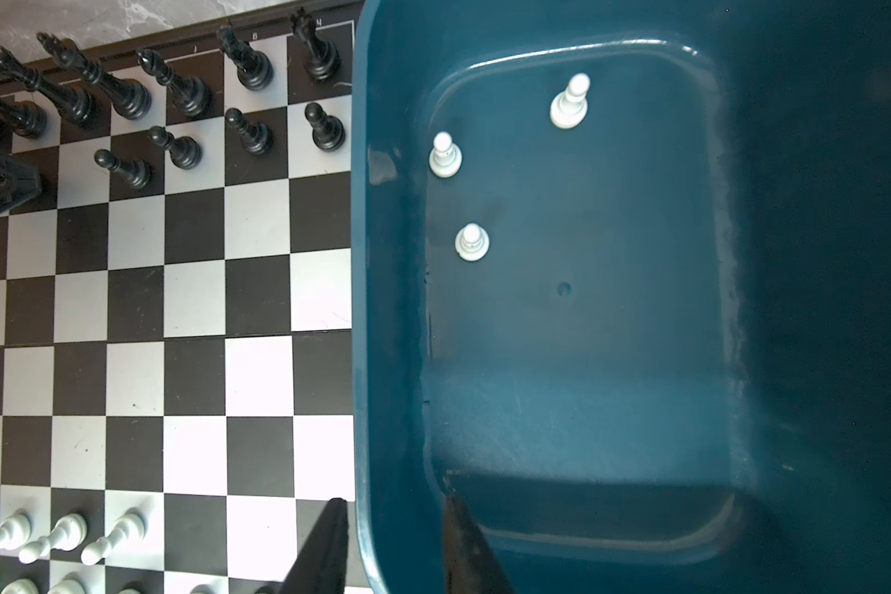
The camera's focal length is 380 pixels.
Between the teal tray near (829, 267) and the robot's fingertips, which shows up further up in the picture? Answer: The teal tray near (829, 267)
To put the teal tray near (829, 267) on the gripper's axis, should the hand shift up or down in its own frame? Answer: Up
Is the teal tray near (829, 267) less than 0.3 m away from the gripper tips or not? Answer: Yes
